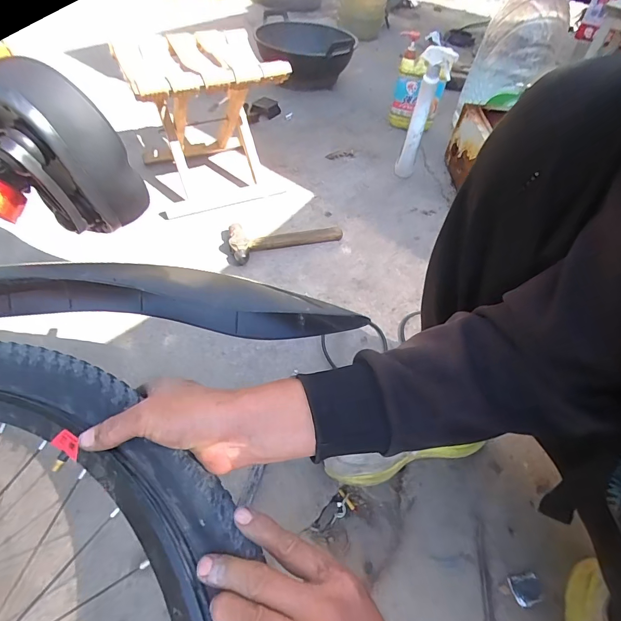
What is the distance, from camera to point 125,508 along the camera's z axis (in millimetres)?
282

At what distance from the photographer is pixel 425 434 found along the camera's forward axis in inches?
11.30

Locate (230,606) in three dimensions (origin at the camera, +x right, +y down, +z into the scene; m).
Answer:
(-0.051, 0.187, 0.233)

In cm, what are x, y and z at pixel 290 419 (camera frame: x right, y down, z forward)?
(-1.5, 8.1, 27.8)

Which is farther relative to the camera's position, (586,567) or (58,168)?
(586,567)

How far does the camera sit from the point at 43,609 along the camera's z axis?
42.6cm

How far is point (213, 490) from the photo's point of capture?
11.00 inches

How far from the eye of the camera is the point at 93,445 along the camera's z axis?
283 millimetres

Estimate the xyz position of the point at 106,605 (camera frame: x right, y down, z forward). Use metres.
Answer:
(-0.244, 0.352, 0.438)

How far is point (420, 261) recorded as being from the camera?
0.833 metres

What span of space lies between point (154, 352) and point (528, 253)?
22.81 inches

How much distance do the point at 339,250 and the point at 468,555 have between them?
1.954ft

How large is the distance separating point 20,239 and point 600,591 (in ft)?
3.563

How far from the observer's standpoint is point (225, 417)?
0.885 feet

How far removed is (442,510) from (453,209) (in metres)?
0.438

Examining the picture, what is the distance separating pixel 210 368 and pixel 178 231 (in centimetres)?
38.3

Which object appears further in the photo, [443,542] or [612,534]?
[443,542]

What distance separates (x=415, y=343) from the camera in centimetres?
31.1

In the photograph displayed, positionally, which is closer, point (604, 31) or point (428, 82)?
point (428, 82)

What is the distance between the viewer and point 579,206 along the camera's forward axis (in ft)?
0.789

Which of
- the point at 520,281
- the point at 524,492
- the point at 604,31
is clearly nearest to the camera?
the point at 520,281

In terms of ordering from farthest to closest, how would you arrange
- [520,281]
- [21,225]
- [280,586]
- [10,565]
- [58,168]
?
[21,225] > [10,565] > [58,168] > [520,281] > [280,586]
